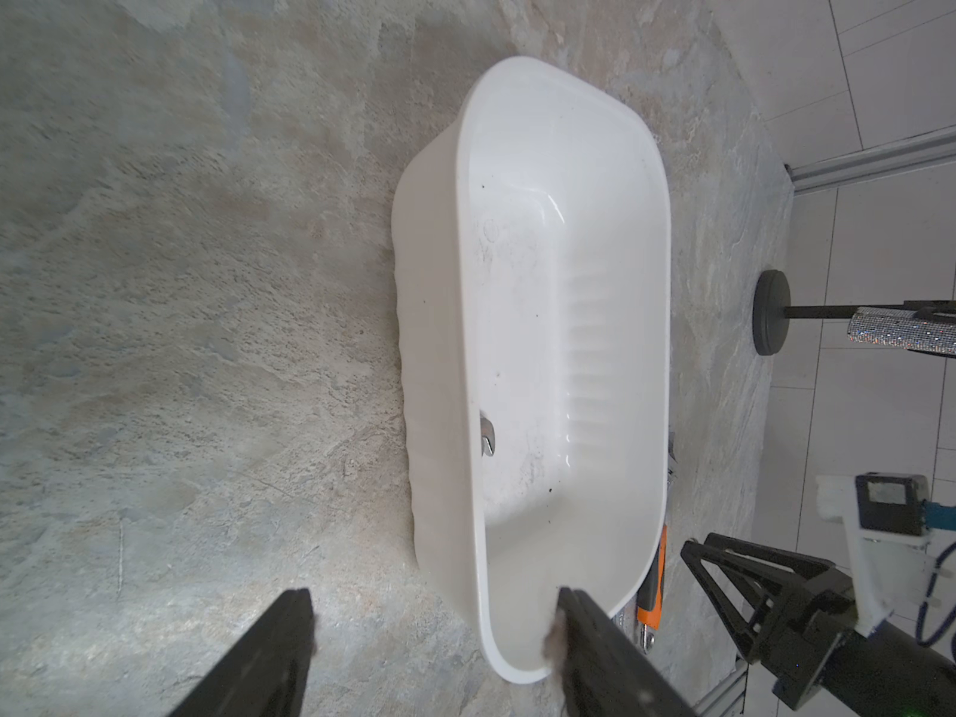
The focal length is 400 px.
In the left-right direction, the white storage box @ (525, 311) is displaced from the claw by 51 mm right.
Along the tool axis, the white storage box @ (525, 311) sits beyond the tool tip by 166 mm.
